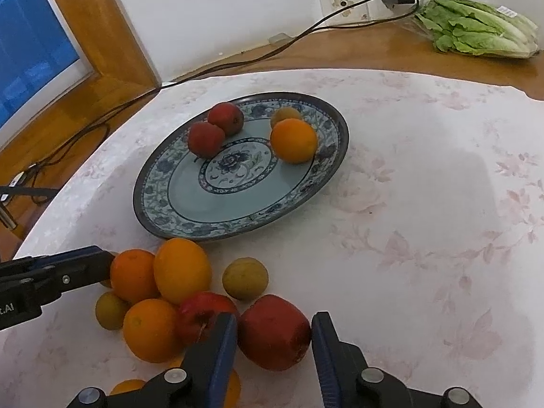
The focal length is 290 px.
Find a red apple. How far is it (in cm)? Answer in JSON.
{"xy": [274, 330], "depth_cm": 11.4}
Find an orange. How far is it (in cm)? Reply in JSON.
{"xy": [292, 138], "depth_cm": 18.6}
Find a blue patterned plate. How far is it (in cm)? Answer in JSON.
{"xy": [184, 195], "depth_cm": 21.9}
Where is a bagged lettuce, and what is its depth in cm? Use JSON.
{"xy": [450, 26], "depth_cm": 28.2}
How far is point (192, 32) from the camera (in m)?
0.404
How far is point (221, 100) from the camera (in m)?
0.325
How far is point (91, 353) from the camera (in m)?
0.163
